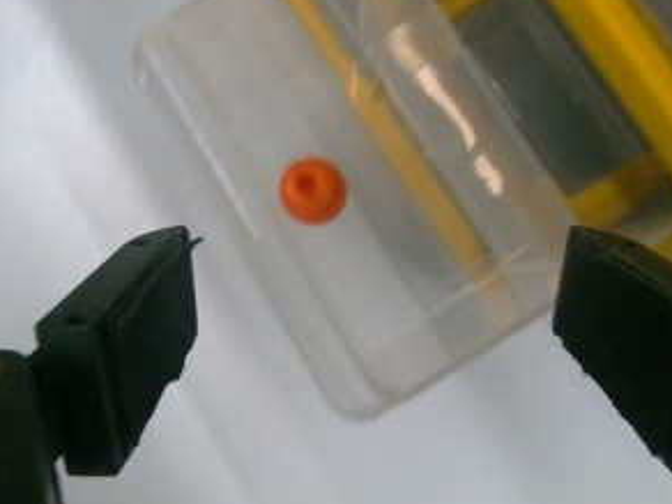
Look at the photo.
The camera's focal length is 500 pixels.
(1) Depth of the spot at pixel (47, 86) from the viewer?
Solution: 12.8 inches
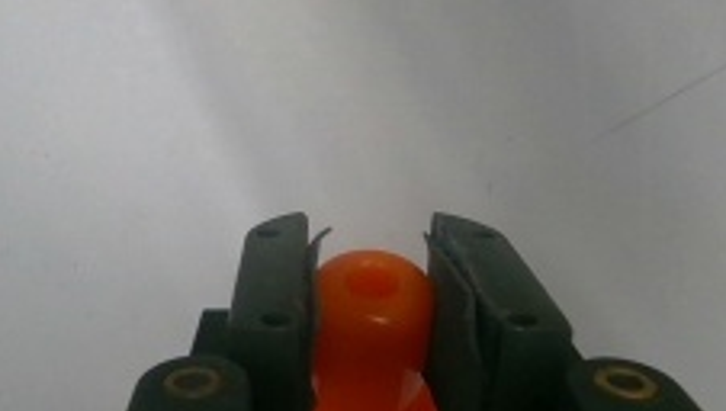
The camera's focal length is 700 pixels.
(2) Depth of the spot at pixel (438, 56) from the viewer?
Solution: 7.4 inches
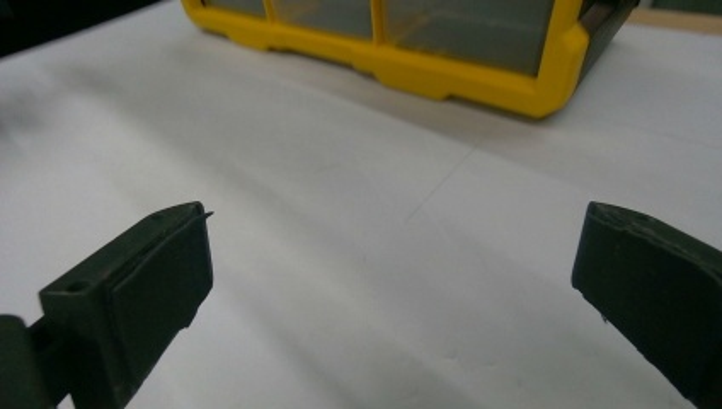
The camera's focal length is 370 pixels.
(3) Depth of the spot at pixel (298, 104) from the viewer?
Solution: 10.9 inches
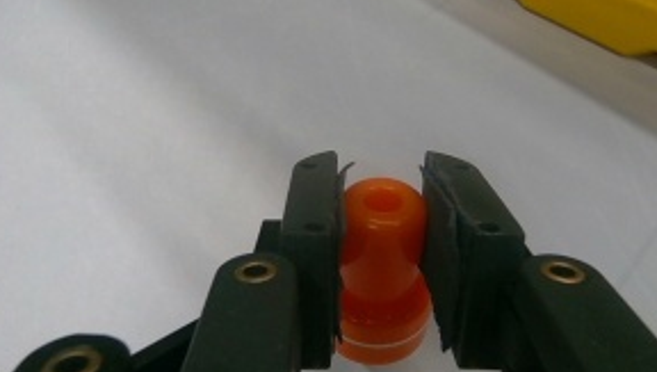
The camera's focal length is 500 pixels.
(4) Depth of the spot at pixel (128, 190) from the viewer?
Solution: 6.4 inches
